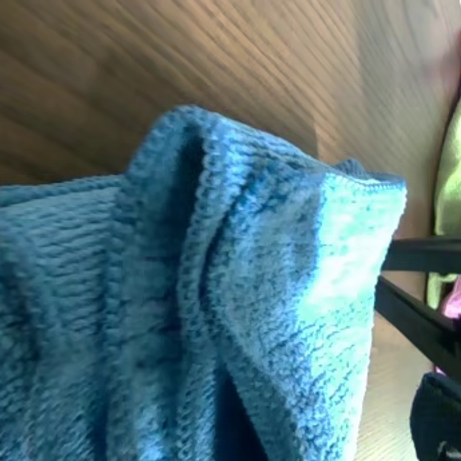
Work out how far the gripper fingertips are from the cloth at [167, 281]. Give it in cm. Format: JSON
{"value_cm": 2.7}
